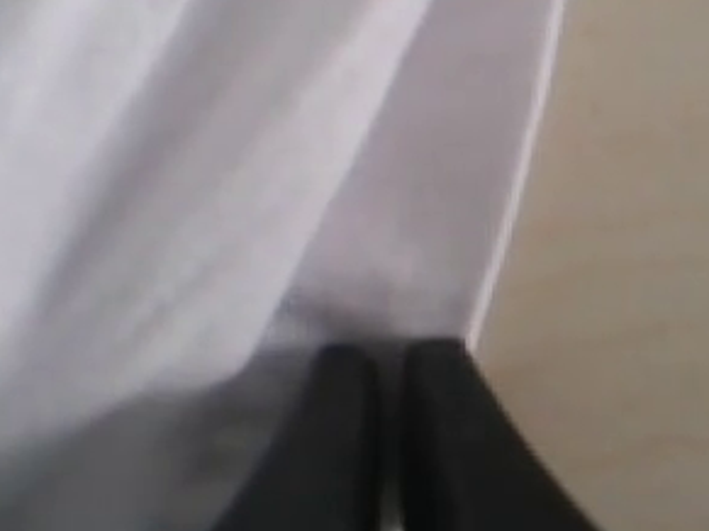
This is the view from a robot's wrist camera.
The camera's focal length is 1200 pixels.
The distance between the lens and pixel (525,369) is 12 centimeters.
Pixel (525,369) lies at a distance from pixel (8,342) of about 5 centimeters.
The range from the camera to pixel (79,32) is 11 centimeters.
The distance from the camera to pixel (183,317) comes out to 12 centimeters.
As the crow flies, pixel (183,317) to pixel (605,30) is 5 centimeters.
The estimated distance from pixel (79,32) to pixel (544,125) is 5 centimeters.
